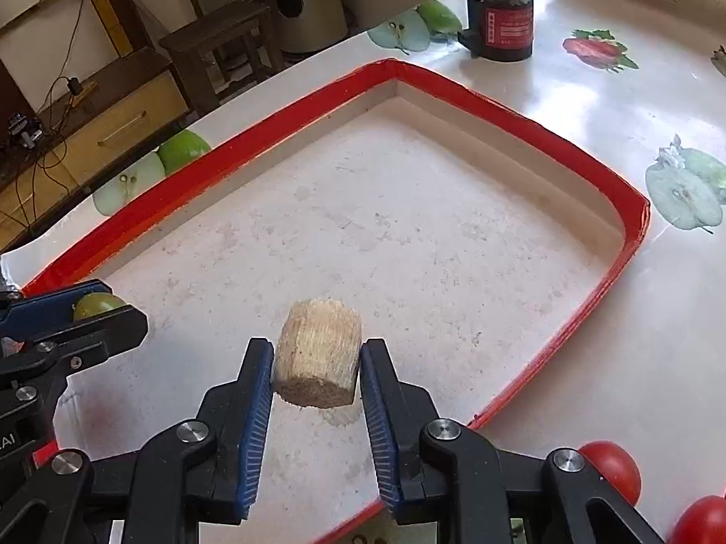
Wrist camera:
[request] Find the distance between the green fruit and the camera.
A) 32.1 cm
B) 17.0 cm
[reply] B)
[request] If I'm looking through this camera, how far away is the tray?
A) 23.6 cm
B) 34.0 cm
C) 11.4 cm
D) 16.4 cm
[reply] D)
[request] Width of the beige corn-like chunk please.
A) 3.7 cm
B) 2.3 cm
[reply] B)
